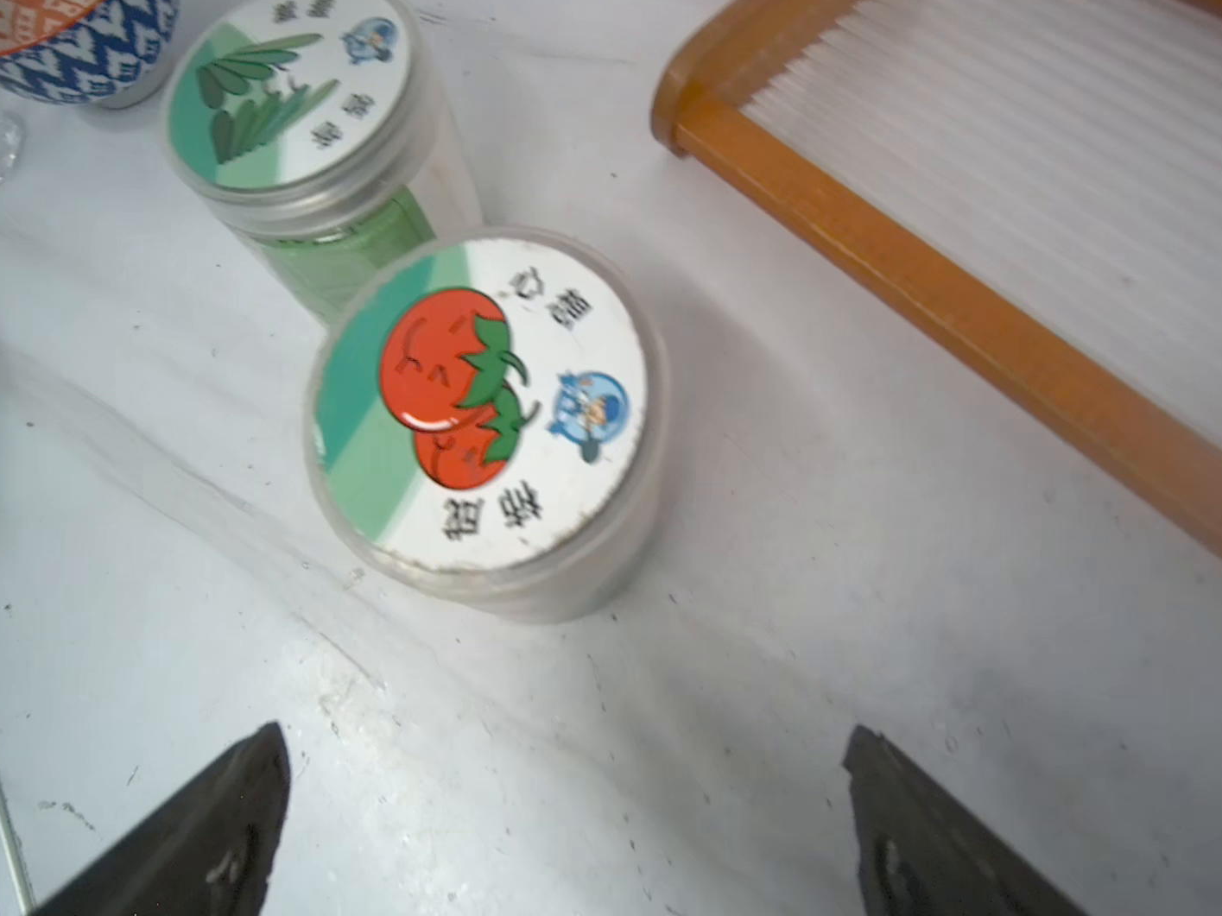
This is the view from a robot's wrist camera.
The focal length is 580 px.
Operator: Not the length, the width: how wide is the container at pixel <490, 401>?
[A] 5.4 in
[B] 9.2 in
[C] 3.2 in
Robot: C
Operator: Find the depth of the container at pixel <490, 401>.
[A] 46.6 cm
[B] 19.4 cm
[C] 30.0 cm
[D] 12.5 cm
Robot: D
